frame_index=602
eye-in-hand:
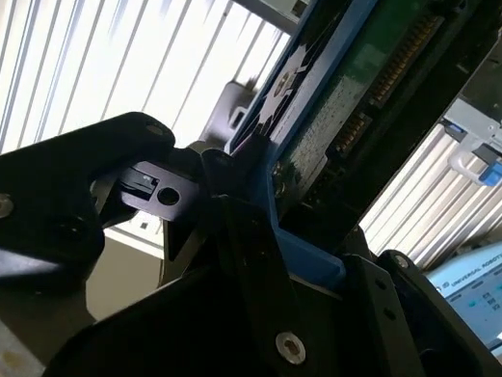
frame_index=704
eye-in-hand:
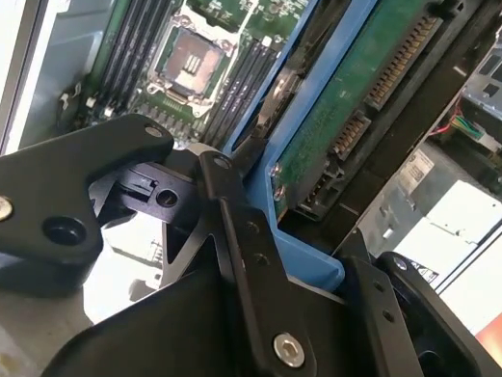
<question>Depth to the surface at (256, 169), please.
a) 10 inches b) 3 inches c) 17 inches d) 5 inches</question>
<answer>d) 5 inches</answer>
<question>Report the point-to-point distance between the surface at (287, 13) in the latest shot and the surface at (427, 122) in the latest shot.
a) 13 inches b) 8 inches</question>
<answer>a) 13 inches</answer>
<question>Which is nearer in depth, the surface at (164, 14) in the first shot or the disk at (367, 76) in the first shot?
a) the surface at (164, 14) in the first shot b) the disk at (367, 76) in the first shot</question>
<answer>b) the disk at (367, 76) in the first shot</answer>
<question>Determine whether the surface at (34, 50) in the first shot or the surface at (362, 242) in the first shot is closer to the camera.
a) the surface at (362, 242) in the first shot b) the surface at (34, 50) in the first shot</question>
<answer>a) the surface at (362, 242) in the first shot</answer>
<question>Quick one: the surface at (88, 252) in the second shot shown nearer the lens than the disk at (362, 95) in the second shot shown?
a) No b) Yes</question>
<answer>b) Yes</answer>
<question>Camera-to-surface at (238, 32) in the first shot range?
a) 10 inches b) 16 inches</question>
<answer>b) 16 inches</answer>
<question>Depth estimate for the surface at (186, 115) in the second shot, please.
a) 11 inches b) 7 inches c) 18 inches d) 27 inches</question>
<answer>c) 18 inches</answer>
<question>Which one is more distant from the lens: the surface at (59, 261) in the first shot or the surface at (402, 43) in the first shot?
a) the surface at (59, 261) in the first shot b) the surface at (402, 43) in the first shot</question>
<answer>b) the surface at (402, 43) in the first shot</answer>
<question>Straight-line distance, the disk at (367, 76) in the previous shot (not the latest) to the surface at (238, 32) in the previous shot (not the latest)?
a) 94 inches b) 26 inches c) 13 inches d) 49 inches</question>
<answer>c) 13 inches</answer>
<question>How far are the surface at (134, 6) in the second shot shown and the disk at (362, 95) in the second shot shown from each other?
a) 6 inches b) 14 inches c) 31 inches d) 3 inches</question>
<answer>b) 14 inches</answer>
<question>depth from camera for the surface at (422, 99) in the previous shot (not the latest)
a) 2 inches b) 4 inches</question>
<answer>b) 4 inches</answer>
